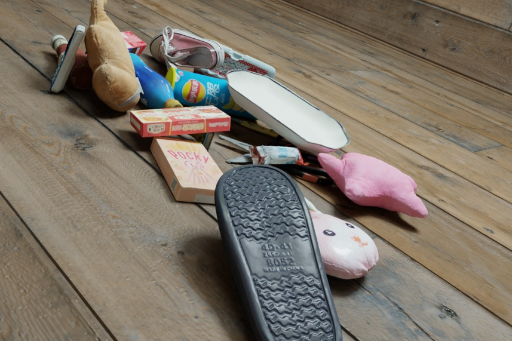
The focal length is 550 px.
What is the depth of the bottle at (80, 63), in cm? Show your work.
Opposite edges: (63, 35), (80, 90)
True span ≈ 11.4 cm
Span in the image = √((80 − 63)² + (90 − 35)²) = 58 px
Distance = focal length × true span / span in the image = 550 × 11.4 / 58 = 108.1 cm
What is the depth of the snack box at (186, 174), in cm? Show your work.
Opposite edges: (174, 138), (207, 203)
True span ≈ 11.1 cm
Span in the image = √((207 − 174)² + (203 − 138)²) = 73 px
Distance = focal length × true span / span in the image = 550 × 11.1 / 73 = 83.6 cm
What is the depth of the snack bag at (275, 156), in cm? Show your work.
Opposite edges: (250, 154), (302, 156)
True span ≈ 8.8 cm
Span in the image = √((302 − 250)² + (156 − 154)²) = 52 px
Distance = focal length × true span / span in the image = 550 × 8.8 / 52 = 93.1 cm
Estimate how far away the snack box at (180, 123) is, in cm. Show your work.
Opposite edges: (130, 124), (230, 118)
True span ≈ 16.5 cm
Span in the image = √((230 − 130)² + (124 − 118)²) = 100 px
Distance = focal length × true span / span in the image = 550 × 16.5 / 100 = 90.8 cm
